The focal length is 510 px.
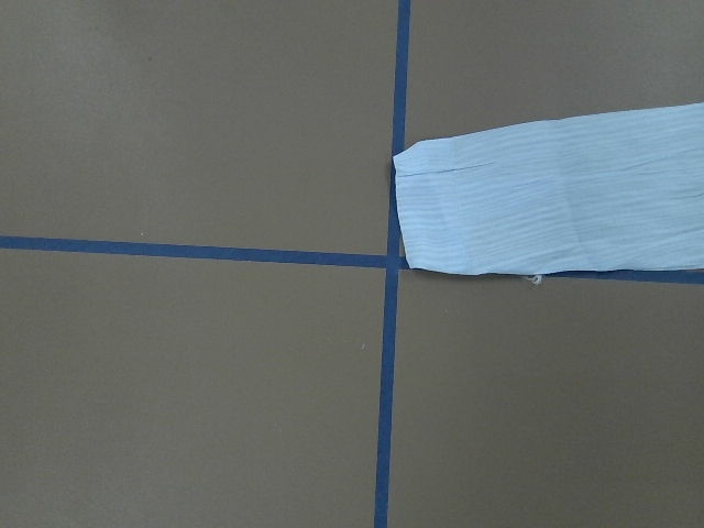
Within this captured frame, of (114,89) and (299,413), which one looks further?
(114,89)

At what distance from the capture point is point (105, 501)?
391 millimetres

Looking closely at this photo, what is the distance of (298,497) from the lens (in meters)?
0.39

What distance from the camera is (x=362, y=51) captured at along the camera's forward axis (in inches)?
16.52

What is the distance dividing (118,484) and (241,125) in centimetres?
29.6

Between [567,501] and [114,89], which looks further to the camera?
[114,89]

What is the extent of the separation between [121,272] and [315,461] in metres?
0.21

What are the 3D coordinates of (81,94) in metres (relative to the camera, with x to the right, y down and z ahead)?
(-0.222, -0.142, 0.420)

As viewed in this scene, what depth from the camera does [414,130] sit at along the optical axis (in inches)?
16.26

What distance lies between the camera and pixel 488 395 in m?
0.39

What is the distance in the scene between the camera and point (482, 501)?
0.39m

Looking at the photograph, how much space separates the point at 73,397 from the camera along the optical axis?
0.40 m

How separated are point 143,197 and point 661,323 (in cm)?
41.9

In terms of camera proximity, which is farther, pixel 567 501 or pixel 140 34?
pixel 140 34

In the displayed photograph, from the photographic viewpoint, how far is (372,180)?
41.0 cm

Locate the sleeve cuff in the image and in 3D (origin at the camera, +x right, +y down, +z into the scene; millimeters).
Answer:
[550,193], at (156, -59, 404)

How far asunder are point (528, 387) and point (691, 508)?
0.15 m

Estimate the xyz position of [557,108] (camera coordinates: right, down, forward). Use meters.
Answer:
(0.165, -0.128, 0.413)
